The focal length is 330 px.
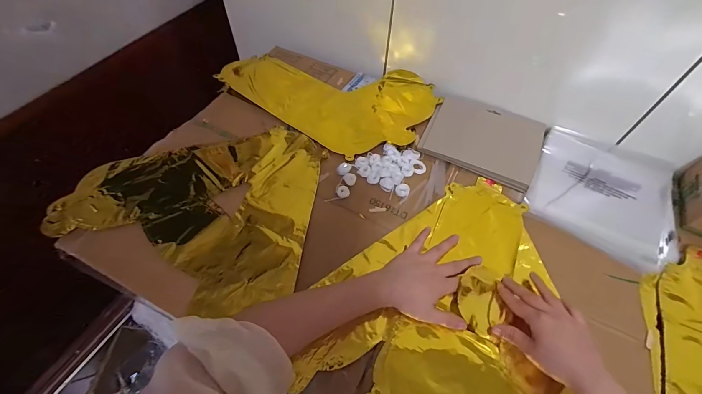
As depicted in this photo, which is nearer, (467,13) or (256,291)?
(256,291)

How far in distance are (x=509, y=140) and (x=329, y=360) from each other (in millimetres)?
497

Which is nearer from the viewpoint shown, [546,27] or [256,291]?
[256,291]

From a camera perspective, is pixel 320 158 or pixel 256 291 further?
pixel 320 158

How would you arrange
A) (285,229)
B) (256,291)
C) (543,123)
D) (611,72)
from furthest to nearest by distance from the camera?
(543,123) > (611,72) > (285,229) > (256,291)

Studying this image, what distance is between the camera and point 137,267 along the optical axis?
0.532 meters

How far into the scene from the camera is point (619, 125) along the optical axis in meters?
0.587

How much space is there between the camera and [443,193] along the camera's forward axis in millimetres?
549

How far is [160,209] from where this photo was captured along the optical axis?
0.522 metres

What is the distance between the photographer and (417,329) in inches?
17.07

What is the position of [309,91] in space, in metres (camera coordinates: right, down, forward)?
(-0.085, -0.213, 0.676)

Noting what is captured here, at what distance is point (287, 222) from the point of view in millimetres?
504

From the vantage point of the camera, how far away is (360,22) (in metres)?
0.670

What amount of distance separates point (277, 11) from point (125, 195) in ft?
1.680

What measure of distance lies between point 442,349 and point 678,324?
31.9cm

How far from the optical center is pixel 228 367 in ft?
1.094

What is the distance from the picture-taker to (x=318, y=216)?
20.30 inches

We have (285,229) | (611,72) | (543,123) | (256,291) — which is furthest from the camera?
(543,123)

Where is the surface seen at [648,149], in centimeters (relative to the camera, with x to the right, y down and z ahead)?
(52.6, -8.4, 59.1)

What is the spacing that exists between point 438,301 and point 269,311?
8.88 inches

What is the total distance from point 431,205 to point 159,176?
45.3 cm

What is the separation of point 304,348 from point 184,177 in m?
0.336

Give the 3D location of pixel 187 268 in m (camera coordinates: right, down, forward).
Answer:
(-0.230, 0.102, 0.471)
